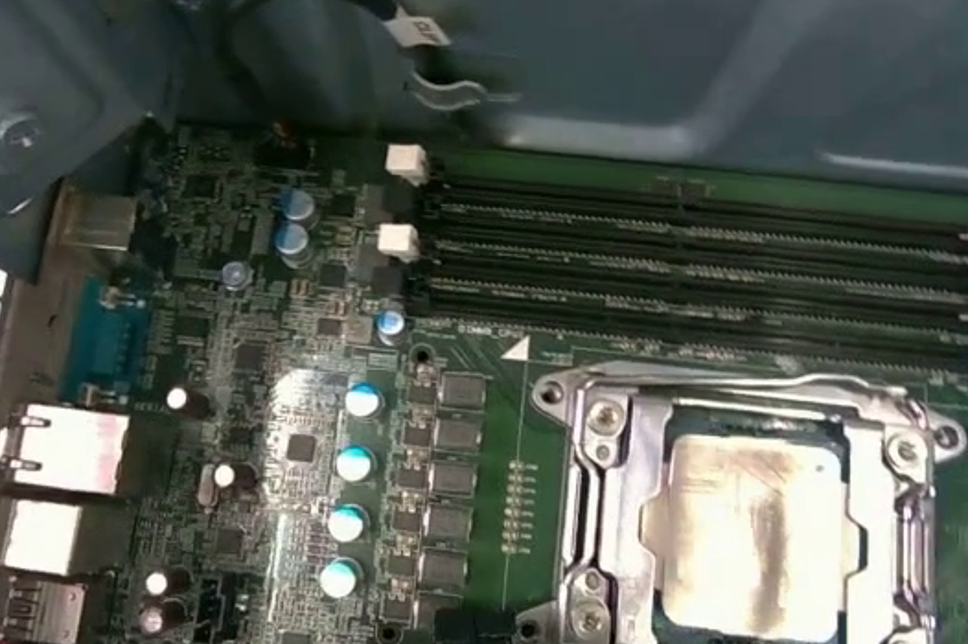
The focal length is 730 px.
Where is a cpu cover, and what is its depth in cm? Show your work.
Pixel: (740, 392)
Endpoints: (562, 528), (933, 553)
Size in the image = sqrt((933 - 562)**2 + (553 - 528)**2) = 372 px
True size ~ 8.4 cm
Distance from the camera = focal length * true size / size in the image = 730 * 8.4 / 372 = 16.5 cm
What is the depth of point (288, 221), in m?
0.183
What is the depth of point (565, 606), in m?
0.165
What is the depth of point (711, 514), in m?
0.164
